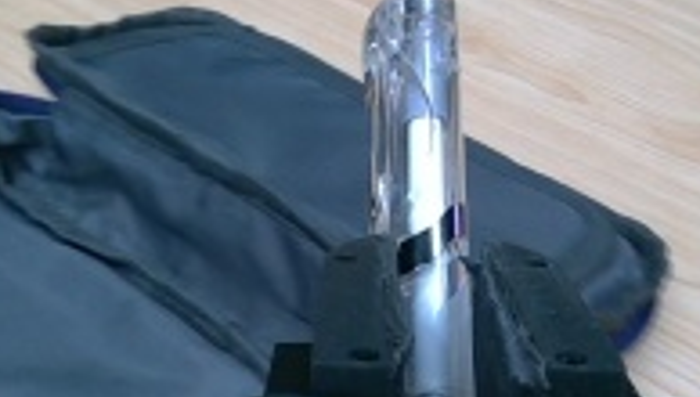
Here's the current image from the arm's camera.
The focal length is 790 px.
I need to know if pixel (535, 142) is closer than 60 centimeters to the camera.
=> yes
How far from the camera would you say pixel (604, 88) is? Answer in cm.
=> 32.9 centimeters
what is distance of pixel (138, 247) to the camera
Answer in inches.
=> 9.7 inches
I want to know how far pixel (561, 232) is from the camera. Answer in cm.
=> 23.1 centimeters
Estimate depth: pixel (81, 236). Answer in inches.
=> 9.8 inches
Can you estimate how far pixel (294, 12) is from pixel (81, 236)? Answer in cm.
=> 15.7 centimeters
